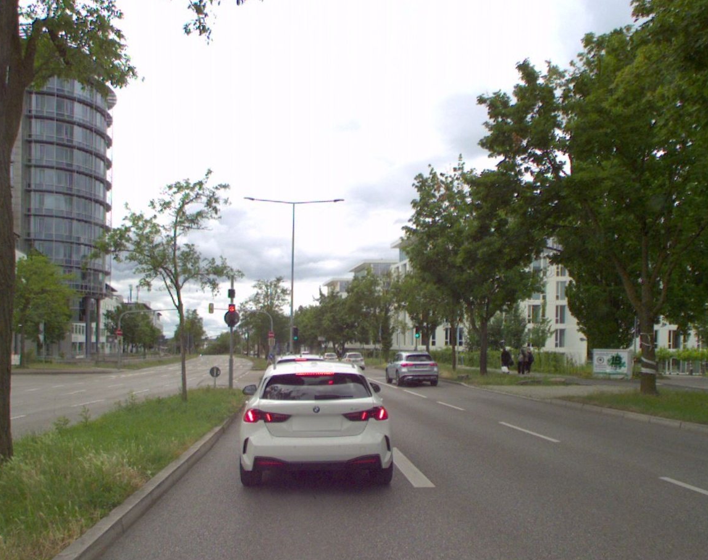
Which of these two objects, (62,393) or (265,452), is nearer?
(265,452)

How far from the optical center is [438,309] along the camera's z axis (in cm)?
4152

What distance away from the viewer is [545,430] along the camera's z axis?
1176 cm

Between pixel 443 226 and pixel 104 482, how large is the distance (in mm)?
28077

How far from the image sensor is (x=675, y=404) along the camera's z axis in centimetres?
1422

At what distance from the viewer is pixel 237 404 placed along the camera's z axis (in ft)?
53.6

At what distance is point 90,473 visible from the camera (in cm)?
577

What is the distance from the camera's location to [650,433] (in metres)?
11.3

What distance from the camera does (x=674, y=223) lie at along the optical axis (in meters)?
18.0

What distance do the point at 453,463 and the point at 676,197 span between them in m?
11.5

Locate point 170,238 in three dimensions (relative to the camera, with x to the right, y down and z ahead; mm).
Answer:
(-4802, -1048, 15265)

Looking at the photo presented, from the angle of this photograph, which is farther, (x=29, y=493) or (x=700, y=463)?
(x=700, y=463)

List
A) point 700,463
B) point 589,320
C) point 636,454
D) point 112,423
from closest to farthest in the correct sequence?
point 700,463, point 636,454, point 112,423, point 589,320

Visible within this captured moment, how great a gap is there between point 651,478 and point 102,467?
20.6ft

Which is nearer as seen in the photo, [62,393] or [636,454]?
[636,454]

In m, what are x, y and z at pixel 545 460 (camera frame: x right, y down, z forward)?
(2.65, 2.52, 8.43)

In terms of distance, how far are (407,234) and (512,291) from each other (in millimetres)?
6539

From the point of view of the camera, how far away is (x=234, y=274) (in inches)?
641

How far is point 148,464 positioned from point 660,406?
11.7 meters

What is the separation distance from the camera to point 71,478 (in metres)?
5.73

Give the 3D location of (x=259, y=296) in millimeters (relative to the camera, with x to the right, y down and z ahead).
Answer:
(-12715, 2124, 77768)

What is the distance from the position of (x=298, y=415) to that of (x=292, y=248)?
33.1 m

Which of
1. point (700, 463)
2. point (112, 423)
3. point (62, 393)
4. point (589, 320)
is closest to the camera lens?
point (700, 463)
